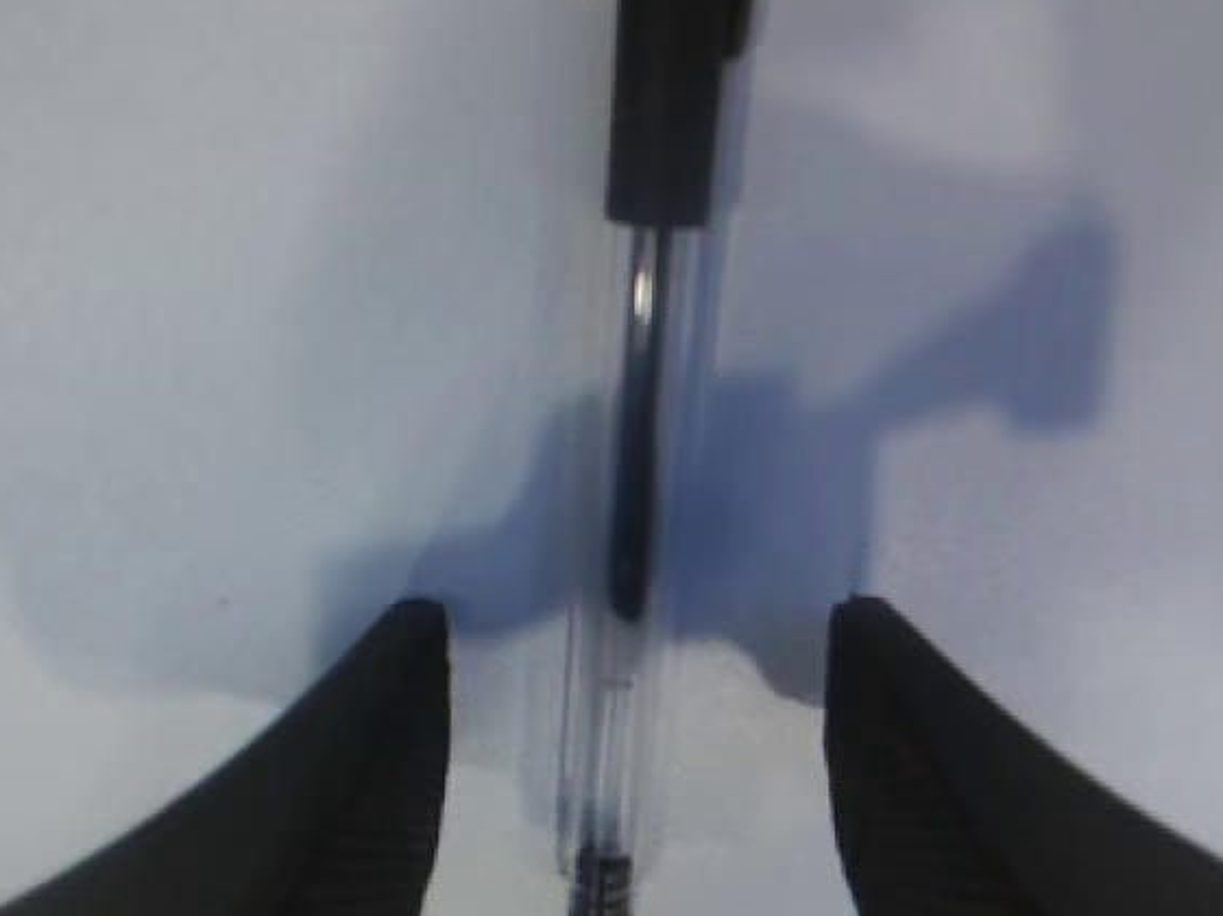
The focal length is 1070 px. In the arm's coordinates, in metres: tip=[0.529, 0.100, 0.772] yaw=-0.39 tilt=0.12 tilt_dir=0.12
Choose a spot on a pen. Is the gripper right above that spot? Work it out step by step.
Pen: at (639, 454)
Where the gripper would land: (638, 677)
Gap right in the picture ≈ -0.001 m
Gap up in the picture ≈ 0.028 m
Picture right, in the arm's axes = (cos(yaw), sin(yaw)) = (cos(-0.39), sin(-0.39)) = (0.925, -0.380)
Picture up, in the arm's axes = (-sin(yaw), cos(yaw)) = (0.380, 0.925)
Move = gap right × picture right + gap up × picture up = -0.001 × (0.925, -0.380) + 0.028 × (0.380, 0.925) = (0.010, 0.026) m
Goal = tip + move = (0.529, 0.100) + (0.010, 0.026) = (0.539, 0.126) m
Distance to move = √(0.010² + 0.026²) = 0.028 m
Lined up (within 0.02 m)? 0.028 ≥ 0.02, so no
